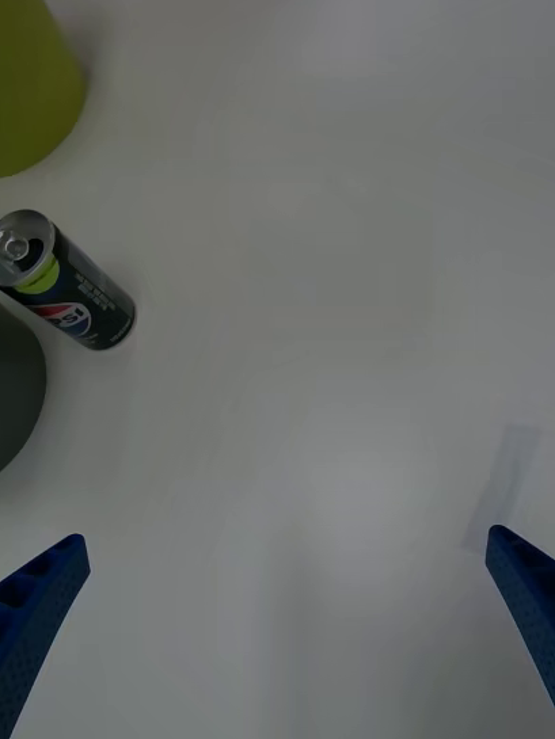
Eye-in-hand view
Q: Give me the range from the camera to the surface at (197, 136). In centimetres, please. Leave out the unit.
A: 45.9
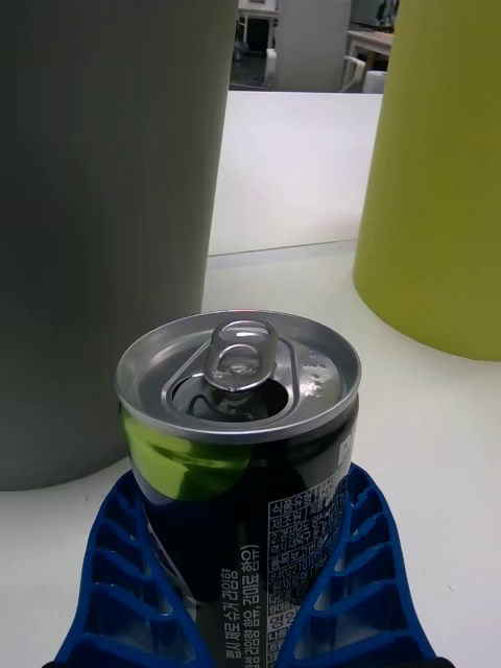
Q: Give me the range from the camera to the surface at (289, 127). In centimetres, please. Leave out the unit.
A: 65.3
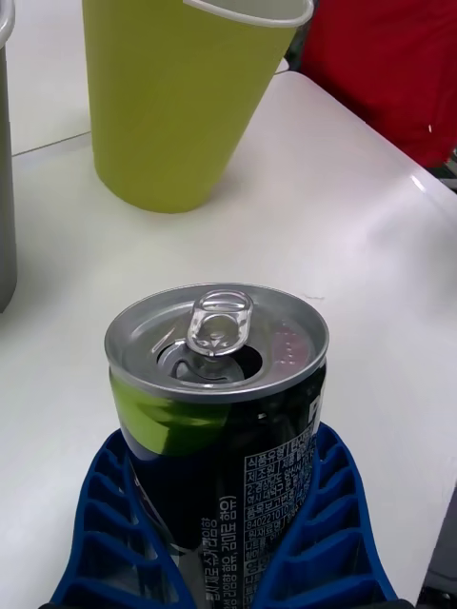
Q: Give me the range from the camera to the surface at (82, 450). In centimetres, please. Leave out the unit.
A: 29.8
